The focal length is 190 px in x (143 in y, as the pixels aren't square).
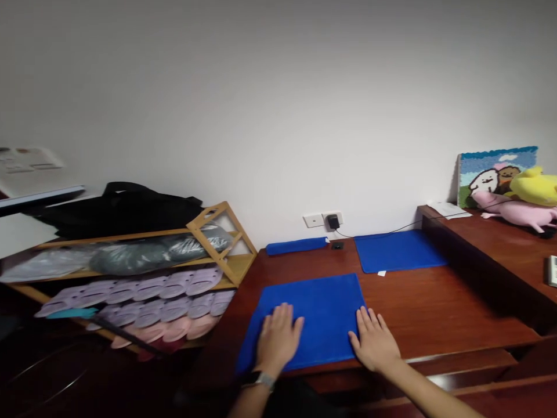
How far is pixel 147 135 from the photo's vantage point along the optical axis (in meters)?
1.364

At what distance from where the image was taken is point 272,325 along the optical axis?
0.533 m

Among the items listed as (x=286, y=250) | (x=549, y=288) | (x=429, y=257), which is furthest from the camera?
(x=286, y=250)

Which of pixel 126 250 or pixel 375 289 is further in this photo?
pixel 126 250

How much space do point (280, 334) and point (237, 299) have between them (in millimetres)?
289

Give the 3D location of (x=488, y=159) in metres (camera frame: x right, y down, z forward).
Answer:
(0.815, -0.267, 0.514)

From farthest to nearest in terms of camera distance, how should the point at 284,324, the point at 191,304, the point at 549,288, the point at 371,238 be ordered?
the point at 191,304 > the point at 371,238 > the point at 284,324 > the point at 549,288

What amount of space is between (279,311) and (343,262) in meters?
0.327

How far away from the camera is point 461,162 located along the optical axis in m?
0.554

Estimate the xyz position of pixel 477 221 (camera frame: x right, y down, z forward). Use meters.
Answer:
(0.732, 0.066, 0.504)

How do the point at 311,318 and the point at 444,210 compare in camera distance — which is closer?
the point at 311,318

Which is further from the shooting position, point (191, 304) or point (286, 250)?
point (191, 304)

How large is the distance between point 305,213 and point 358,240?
0.306 meters

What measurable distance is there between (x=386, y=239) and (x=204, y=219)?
721 millimetres

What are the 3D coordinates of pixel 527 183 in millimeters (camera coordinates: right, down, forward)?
(725, -102, 345)

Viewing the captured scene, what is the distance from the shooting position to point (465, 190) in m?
0.572

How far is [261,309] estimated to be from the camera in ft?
2.079

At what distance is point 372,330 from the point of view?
0.433m

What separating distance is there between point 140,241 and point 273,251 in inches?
18.14

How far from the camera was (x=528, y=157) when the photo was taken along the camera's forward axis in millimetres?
445

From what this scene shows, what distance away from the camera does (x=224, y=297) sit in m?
0.973

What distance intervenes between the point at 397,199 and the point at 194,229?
788 mm

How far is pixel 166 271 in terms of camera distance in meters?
1.021
